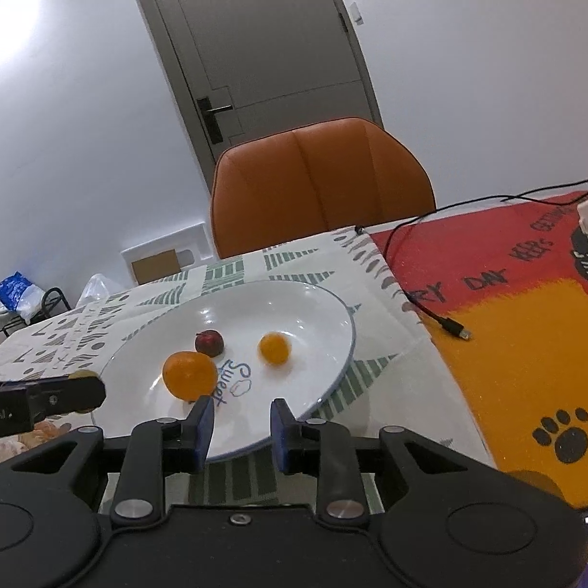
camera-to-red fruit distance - 31.9 cm.
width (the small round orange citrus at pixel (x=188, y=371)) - 4.3 cm.
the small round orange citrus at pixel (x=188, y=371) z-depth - 26.4 cm.
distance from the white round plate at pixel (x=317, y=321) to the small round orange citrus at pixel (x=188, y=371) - 10.8 cm.
